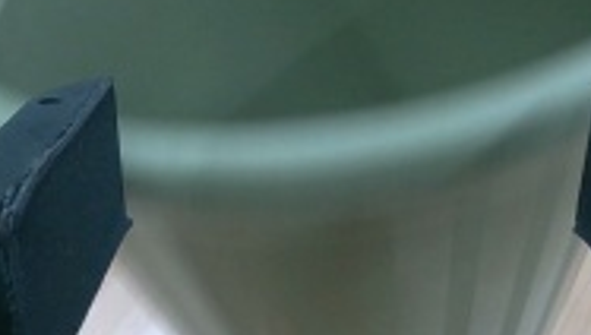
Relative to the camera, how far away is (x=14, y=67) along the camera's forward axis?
0.20 metres

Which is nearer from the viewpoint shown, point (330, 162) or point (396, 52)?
point (330, 162)

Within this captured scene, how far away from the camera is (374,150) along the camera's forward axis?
0.11 m

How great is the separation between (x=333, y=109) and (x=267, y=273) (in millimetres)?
166

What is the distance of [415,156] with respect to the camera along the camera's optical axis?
0.11m

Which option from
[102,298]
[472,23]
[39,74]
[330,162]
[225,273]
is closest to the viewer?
[330,162]

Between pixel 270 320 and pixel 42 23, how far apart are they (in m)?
0.13

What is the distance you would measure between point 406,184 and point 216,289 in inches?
2.53

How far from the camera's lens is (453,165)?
115 millimetres

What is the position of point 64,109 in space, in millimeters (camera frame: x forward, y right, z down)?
(89, -30, -8)

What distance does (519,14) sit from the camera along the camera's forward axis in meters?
0.25

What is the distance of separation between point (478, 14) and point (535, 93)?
168 millimetres

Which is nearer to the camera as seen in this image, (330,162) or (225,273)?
(330,162)

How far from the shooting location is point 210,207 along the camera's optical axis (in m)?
0.11

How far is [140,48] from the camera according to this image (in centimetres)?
26.1

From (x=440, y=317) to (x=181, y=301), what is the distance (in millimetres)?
65

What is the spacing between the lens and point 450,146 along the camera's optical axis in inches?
4.47

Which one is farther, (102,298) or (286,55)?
(102,298)

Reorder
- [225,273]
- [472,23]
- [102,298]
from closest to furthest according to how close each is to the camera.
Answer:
[225,273] < [472,23] < [102,298]

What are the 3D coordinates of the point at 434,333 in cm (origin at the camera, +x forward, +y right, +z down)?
(17.9, 3.6, 4.2)

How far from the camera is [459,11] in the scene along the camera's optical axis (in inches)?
10.70

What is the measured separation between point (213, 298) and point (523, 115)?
0.09m

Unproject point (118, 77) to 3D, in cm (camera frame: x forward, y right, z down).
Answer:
(25.1, -6.5, -3.3)
